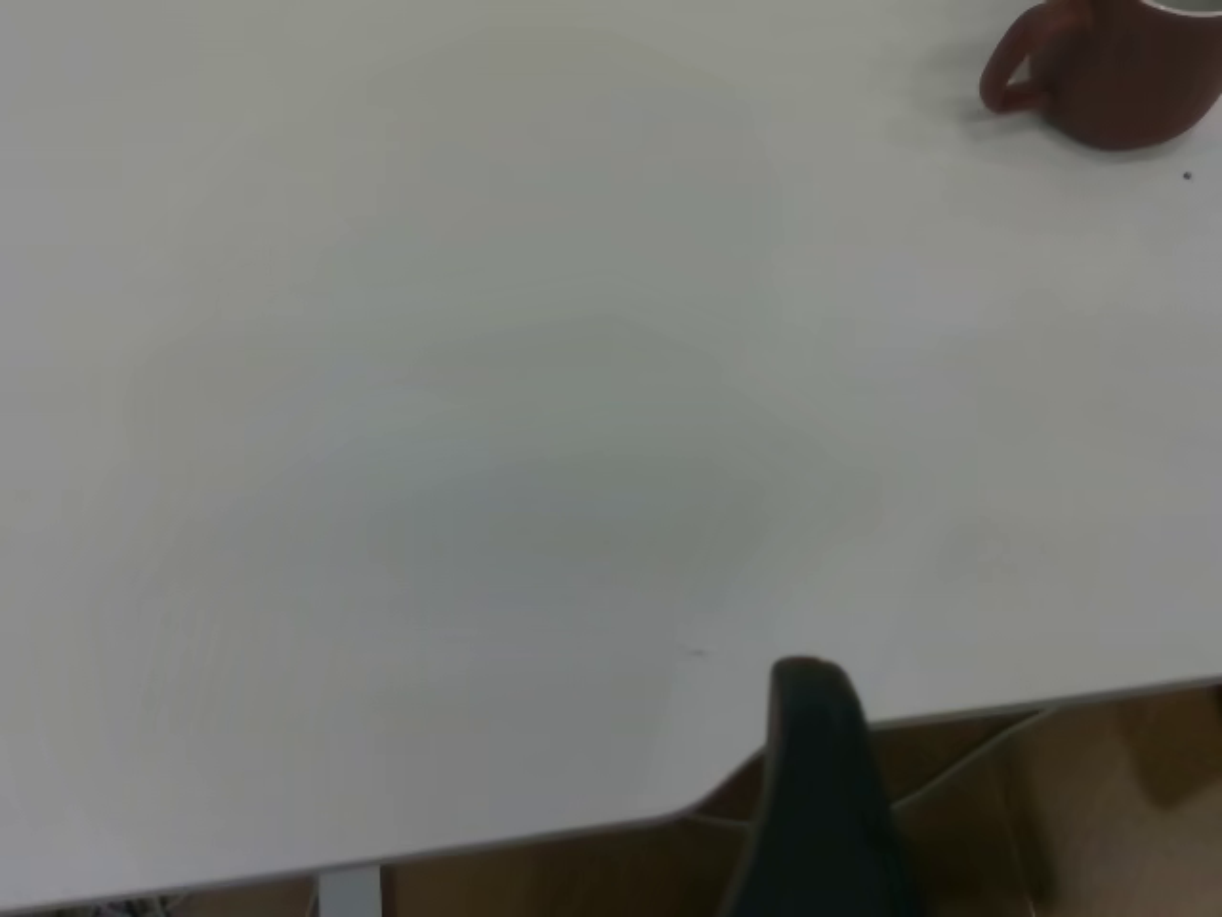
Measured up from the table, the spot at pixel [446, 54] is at 0.0 inches.
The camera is 18.0 inches above the table.
